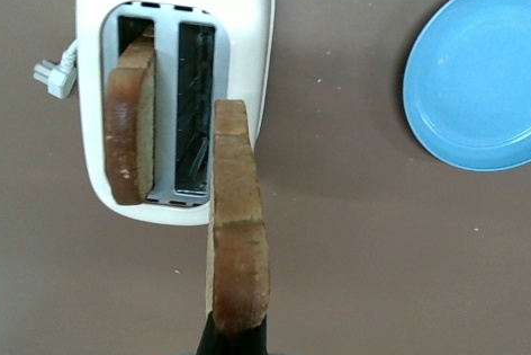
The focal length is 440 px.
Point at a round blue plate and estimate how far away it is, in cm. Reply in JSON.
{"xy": [505, 70], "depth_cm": 44.4}
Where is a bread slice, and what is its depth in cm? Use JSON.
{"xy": [239, 269], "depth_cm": 13.5}
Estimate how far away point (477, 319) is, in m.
0.589
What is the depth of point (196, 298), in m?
0.589
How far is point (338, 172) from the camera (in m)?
0.506
